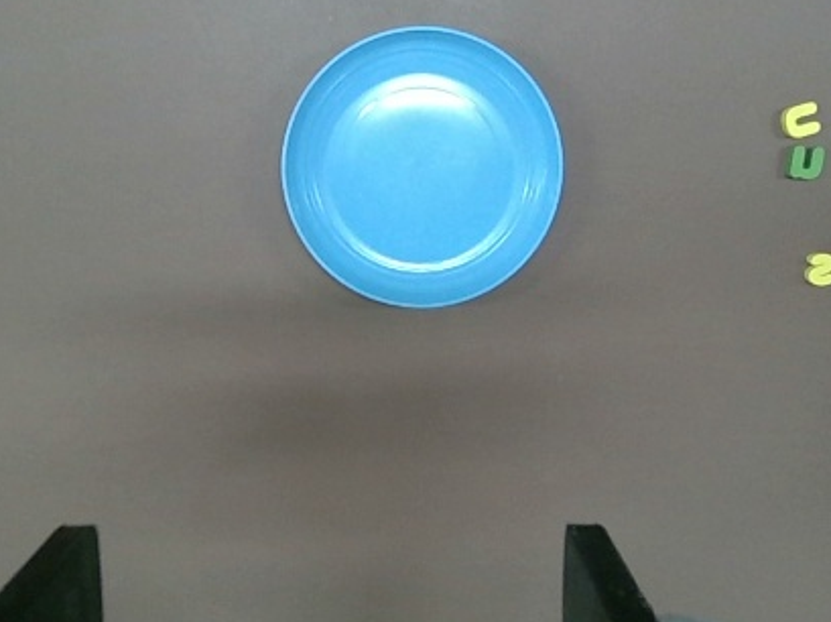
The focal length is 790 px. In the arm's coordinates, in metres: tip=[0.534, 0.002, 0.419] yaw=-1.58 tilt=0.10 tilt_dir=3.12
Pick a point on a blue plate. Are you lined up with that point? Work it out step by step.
Blue plate: pixel (421, 145)
Going straight down, the gripper lands at: (371, 222)
Gap right in the image ≈ 0.038 m
Gap up in the image ≈ 0.054 m
Image right, in the arm's axes = (cos(yaw), sin(yaw)) = (cos(-1.58), sin(-1.58)) = (-0.009, -1.000)
Image up, in the arm's axes = (-sin(yaw), cos(yaw)) = (1.000, -0.009)
Move = gap right * image right + gap up * image up = 0.038 * (-0.009, -1.000) + 0.054 * (1.000, -0.009) = (0.054, -0.038) m
Goal = tip + move = (0.534, 0.002) + (0.054, -0.038) = (0.588, -0.036) m
Length of the move = sqrt(0.054^2 + (-0.038)^2) = 0.066 m
Lined up (within 0.02 m)? 0.066 >= 0.02, so no
